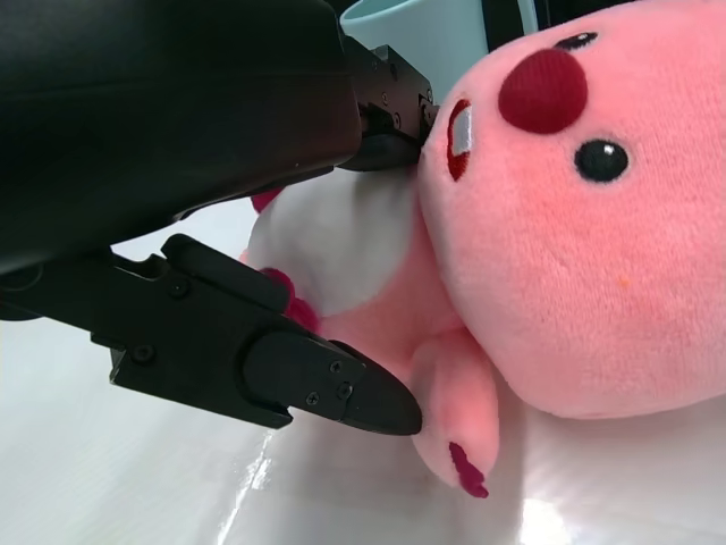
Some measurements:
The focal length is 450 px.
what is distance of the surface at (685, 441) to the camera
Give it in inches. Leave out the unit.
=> 5.0
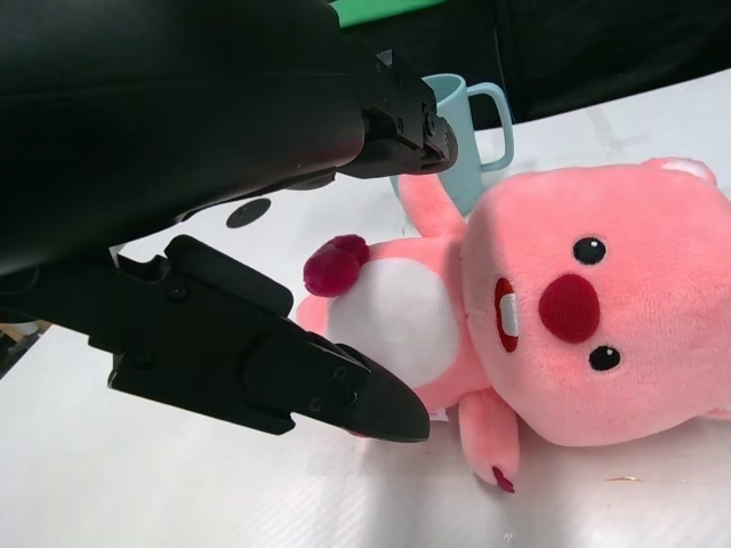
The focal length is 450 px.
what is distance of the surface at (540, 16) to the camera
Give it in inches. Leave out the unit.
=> 26.9
